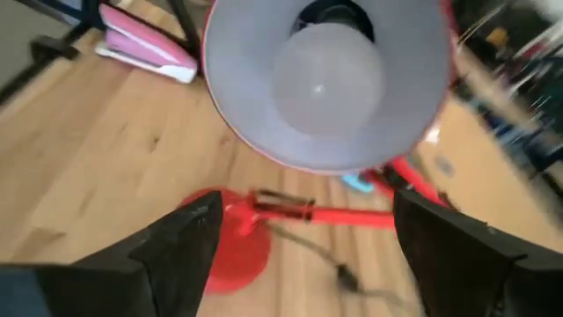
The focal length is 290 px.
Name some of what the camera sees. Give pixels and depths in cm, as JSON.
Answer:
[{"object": "lightbulb", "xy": [327, 84], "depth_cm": 13.7}]

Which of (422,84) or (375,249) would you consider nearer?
(422,84)

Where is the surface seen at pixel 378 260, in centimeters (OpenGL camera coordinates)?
(19.2, -19.8, -55.5)

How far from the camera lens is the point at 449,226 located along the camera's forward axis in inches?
2.94

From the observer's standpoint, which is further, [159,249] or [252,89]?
[252,89]

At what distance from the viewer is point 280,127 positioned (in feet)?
0.599

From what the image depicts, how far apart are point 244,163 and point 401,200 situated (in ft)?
1.479

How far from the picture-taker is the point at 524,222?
2.908 feet

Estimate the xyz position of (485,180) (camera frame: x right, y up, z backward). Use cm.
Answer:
(68.5, -6.9, -94.0)

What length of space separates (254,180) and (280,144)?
1.138ft

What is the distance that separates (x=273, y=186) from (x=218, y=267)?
0.205 meters

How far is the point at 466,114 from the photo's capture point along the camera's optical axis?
4.522ft

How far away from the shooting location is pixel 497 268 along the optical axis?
0.061 m

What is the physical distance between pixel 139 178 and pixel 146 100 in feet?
0.557

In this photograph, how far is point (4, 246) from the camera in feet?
0.951

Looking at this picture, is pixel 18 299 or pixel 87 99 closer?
pixel 18 299

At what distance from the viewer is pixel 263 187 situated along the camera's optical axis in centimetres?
52.2

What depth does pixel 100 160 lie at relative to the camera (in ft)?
1.302
